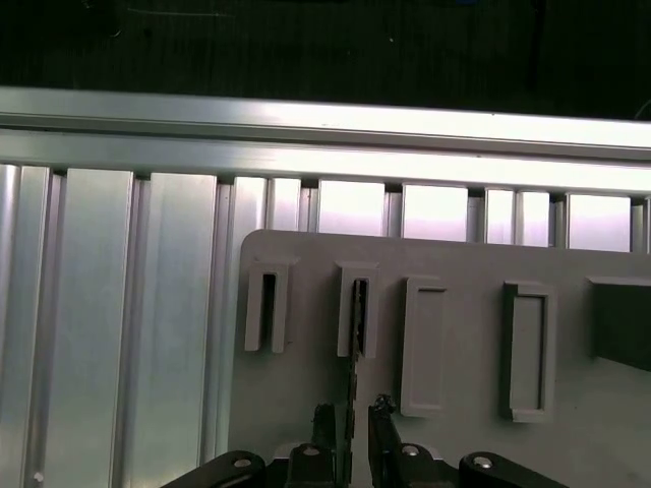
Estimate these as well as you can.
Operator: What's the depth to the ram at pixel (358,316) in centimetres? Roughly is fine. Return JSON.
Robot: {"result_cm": 16}
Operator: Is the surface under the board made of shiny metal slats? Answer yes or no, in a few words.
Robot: Yes, shiny metal slats.
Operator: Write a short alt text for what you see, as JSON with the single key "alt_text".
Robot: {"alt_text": "A robot gripper with a thin dark object between its black fingers, over a grey board with raised rectangular frames on a slatted metal surface."}
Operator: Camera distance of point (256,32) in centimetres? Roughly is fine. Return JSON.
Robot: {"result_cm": 102}
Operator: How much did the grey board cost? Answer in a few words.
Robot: Can't tell from the photo.
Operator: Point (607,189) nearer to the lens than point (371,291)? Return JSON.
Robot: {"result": false}
